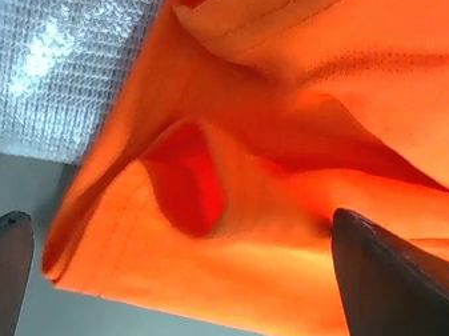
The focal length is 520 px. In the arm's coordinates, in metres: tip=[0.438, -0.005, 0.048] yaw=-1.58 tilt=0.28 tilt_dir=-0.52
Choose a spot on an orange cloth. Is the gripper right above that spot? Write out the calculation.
Orange cloth: pixel (369, 44)
Going straight down, the gripper lands at: (179, 222)
Gap right in the picture ≈ 0.053 m
Gap up in the picture ≈ 0.045 m
Picture right, in the arm's axes = (cos(yaw), sin(yaw)) = (cos(-1.58), sin(-1.58)) = (-0.009, -1.000)
Picture up, in the arm's axes = (-sin(yaw), cos(yaw)) = (1.000, -0.009)
Move = gap right × picture right + gap up × picture up = 0.053 × (-0.009, -1.000) + 0.045 × (1.000, -0.009) = (0.045, -0.053) m
Goal = tip + move = (0.438, -0.005) + (0.045, -0.053) = (0.483, -0.058) m
Distance to move = √(0.045² + (-0.053)²) = 0.070 m
Lined up (within 0.02 m)? 0.070 ≥ 0.02, so no
